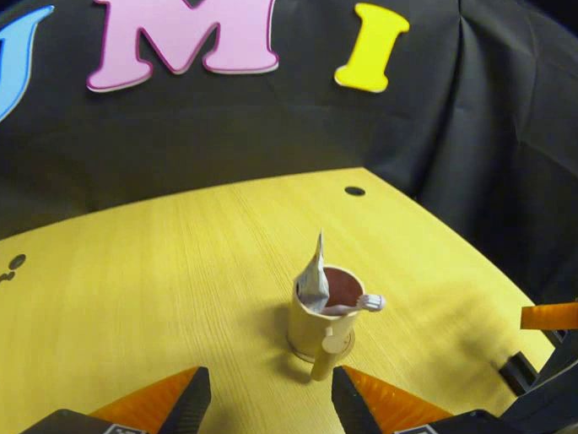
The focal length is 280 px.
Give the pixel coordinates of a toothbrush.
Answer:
[369, 303]

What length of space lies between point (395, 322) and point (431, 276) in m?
0.140

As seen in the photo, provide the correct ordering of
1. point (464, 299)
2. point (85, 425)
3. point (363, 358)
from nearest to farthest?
point (85, 425) → point (363, 358) → point (464, 299)

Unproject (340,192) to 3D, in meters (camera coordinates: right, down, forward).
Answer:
(0.125, -0.068, 0.647)

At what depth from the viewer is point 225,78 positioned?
0.446m

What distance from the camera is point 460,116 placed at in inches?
26.69

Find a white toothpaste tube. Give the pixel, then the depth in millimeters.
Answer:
(314,275), 228 millimeters

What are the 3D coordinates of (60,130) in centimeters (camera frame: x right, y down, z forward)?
(-42.3, -21.2, 35.2)

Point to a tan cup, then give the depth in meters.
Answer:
[316, 328], 0.232 meters

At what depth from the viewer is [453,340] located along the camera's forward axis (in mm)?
305

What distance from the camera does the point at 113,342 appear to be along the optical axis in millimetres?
266

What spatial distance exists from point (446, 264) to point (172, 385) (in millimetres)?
497

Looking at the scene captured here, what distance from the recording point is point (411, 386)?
0.815 ft

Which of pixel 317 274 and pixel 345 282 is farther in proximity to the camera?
pixel 345 282

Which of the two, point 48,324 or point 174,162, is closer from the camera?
point 48,324

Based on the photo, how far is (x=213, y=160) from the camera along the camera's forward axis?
573 mm

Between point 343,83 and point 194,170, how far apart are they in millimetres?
405

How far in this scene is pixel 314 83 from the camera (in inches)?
20.38

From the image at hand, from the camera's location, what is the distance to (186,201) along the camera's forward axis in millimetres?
577

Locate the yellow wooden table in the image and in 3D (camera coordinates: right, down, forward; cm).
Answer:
(114, 323), at (-24.5, 16.1, 29.2)

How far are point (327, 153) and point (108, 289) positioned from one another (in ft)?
1.930

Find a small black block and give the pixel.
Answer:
(519, 370)
